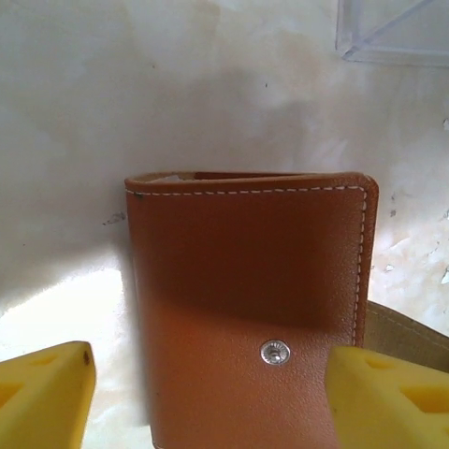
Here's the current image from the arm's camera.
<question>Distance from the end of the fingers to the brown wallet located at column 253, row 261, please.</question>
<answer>29mm</answer>
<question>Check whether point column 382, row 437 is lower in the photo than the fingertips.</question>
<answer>yes</answer>
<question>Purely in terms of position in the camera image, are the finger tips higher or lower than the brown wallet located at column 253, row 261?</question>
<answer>lower</answer>
